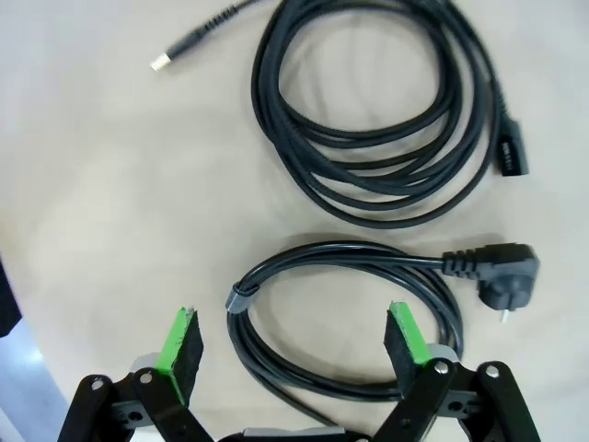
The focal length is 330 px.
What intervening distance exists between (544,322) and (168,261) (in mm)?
268

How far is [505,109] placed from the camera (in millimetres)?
152

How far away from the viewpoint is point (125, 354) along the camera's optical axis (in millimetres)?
227

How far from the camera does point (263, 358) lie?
0.651ft

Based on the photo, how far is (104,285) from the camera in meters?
0.213

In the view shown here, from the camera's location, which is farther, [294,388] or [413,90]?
[294,388]

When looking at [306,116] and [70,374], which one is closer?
[306,116]

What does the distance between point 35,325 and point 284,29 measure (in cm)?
31.8

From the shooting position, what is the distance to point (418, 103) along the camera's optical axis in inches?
6.50

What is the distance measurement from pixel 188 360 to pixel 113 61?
7.24 inches

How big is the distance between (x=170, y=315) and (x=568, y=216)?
0.916 ft

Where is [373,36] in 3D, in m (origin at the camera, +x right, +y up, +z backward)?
(0.044, 0.104, -0.158)

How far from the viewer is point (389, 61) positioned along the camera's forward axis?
6.34 inches

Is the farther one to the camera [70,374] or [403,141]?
[70,374]

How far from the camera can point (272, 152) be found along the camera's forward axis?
0.179 meters

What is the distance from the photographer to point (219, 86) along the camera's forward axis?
17.3cm

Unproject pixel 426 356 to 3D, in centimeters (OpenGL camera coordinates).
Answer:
(4.5, -4.4, -10.1)

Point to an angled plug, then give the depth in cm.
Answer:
(502, 271), 15.2 cm
